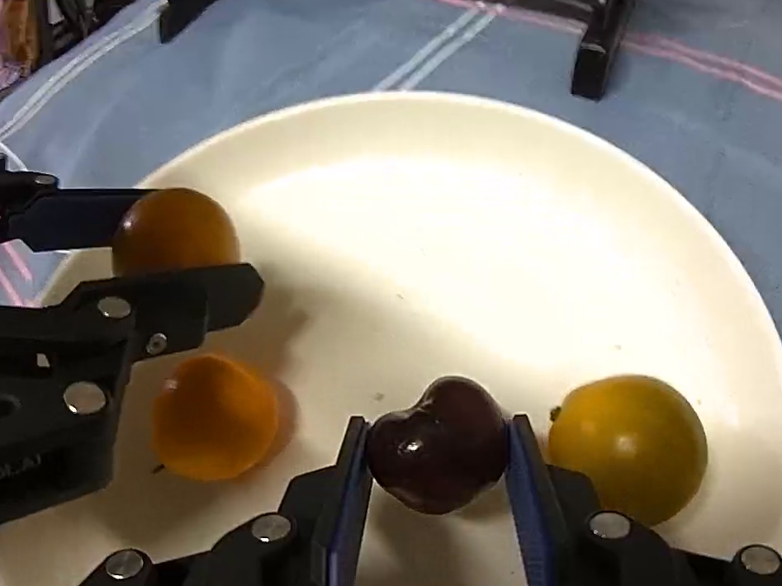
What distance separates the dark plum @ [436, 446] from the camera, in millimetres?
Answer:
104mm
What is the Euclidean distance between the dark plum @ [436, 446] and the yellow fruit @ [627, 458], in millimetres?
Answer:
43mm
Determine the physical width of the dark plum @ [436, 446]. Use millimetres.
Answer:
32mm
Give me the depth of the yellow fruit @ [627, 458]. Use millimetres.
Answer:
105mm
